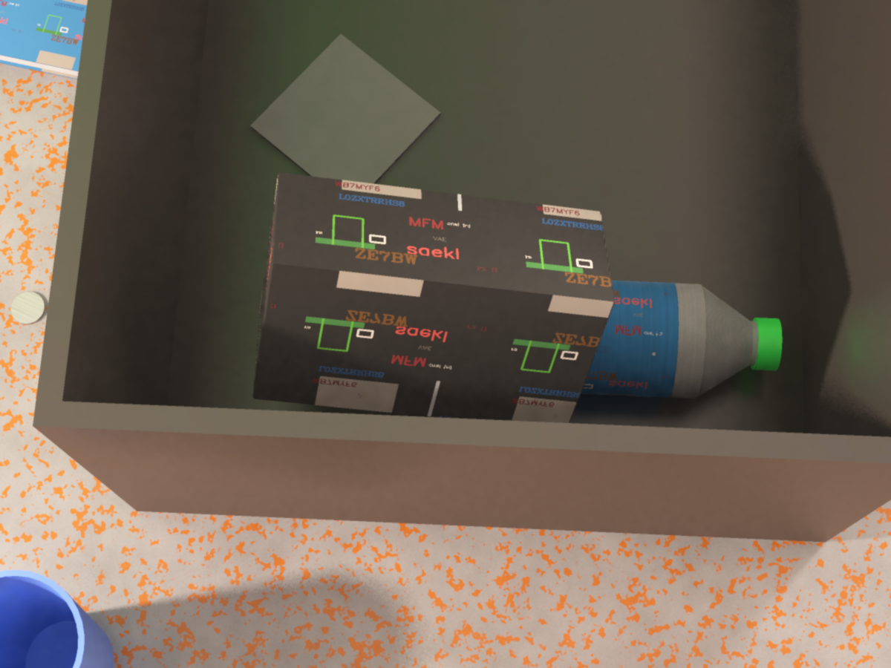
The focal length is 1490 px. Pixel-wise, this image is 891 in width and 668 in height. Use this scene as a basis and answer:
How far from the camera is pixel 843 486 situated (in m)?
0.70

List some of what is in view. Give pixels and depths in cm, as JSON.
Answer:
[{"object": "box", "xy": [429, 302], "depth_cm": 71.0}]

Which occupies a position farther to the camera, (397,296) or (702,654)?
(702,654)

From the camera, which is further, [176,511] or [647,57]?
[647,57]

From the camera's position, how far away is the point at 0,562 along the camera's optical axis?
0.86 m

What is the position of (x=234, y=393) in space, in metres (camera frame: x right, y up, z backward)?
(-0.126, -0.036, -0.885)

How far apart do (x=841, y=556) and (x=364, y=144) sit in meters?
0.38

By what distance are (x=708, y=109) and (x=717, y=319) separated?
16.8 cm

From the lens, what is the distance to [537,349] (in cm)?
73.6

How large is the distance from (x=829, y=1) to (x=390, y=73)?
0.885 feet

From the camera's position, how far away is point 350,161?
3.029 feet

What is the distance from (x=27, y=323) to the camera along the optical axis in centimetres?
90.1

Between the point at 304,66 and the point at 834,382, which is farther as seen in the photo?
the point at 304,66

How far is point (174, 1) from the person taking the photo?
859 millimetres

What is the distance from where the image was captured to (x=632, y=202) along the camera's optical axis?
91.7cm

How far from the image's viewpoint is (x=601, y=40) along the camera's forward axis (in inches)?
37.37

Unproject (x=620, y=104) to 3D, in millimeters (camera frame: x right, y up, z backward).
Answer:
(110, 145, -936)

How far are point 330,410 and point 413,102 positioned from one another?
203mm
